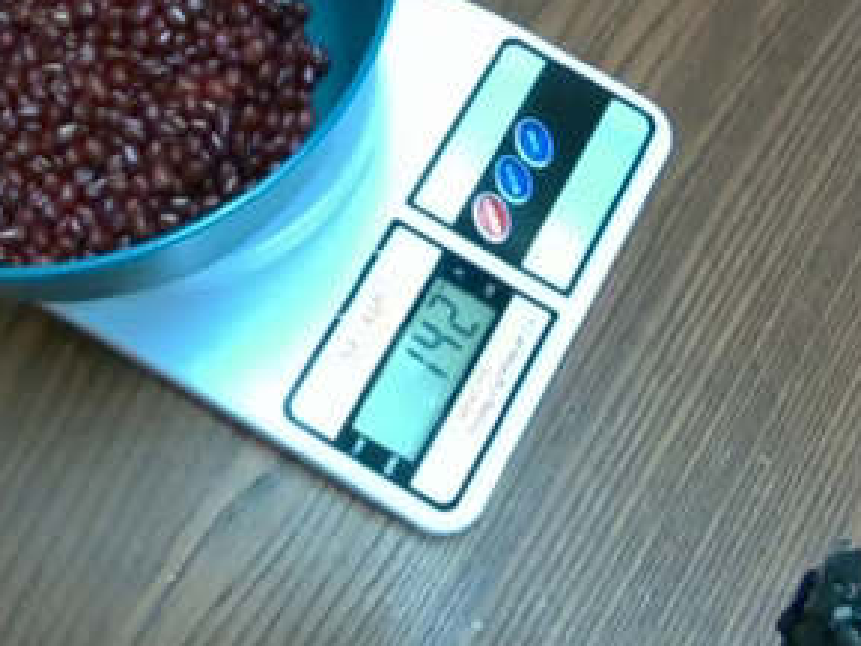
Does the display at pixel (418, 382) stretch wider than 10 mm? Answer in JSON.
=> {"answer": true}
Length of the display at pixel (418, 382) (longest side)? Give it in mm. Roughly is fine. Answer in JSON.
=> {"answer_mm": 50}
